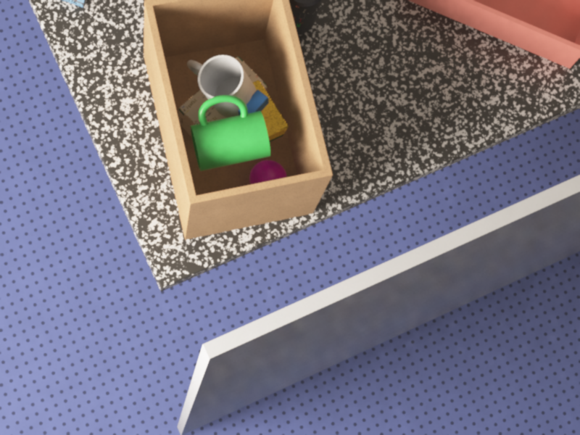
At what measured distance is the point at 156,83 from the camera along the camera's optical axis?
6.464ft

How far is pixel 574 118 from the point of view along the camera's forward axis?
121.99 inches

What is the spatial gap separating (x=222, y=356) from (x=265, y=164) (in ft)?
1.301

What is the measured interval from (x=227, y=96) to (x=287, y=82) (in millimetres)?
151

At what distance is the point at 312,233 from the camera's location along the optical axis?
296.7 cm

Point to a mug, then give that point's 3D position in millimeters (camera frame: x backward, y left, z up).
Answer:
[229,136], at (-1869, 84, 112)

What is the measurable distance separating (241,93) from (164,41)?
20.0 centimetres

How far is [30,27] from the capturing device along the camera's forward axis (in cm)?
300.9

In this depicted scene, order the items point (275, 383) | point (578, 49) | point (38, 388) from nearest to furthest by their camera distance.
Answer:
point (578, 49) → point (275, 383) → point (38, 388)

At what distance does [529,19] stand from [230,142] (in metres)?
0.603

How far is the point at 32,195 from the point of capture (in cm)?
291.9

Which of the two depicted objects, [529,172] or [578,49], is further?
[529,172]

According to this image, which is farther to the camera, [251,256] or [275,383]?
[251,256]

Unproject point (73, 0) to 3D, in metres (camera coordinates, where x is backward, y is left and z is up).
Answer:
(-2.086, 0.335, 0.336)

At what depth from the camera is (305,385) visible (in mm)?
2885

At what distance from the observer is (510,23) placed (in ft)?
6.903

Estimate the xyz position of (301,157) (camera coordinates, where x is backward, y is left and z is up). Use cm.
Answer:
(-200.2, -1.8, 8.9)

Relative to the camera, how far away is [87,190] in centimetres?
293.5
